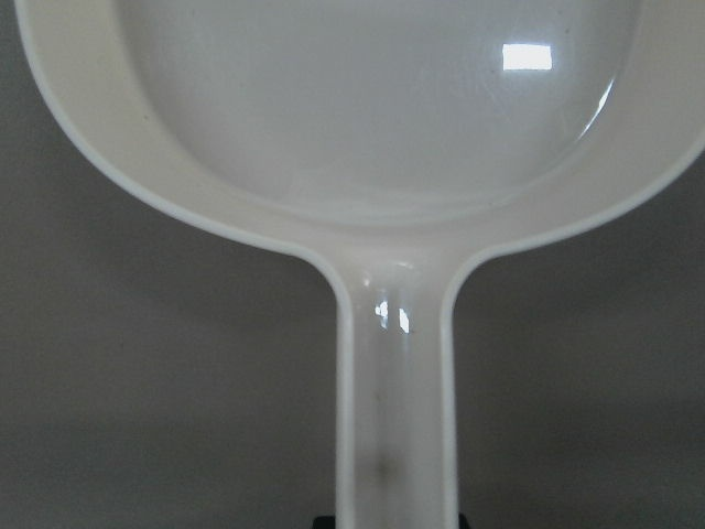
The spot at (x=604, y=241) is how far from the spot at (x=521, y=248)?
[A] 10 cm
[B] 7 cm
[B] 7 cm
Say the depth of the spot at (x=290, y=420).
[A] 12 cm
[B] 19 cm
[B] 19 cm
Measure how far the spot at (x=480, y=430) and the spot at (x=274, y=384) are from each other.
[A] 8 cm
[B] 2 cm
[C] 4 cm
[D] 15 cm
[A] 8 cm
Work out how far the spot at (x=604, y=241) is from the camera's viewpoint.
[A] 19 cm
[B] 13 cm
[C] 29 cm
[A] 19 cm
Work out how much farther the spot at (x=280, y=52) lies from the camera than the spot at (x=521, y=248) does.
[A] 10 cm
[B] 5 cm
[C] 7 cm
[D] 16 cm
[B] 5 cm
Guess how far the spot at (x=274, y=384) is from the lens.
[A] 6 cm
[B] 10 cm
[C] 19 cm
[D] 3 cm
[C] 19 cm
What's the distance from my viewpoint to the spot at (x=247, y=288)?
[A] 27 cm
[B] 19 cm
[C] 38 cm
[B] 19 cm
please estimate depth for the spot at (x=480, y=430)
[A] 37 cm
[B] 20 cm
[B] 20 cm
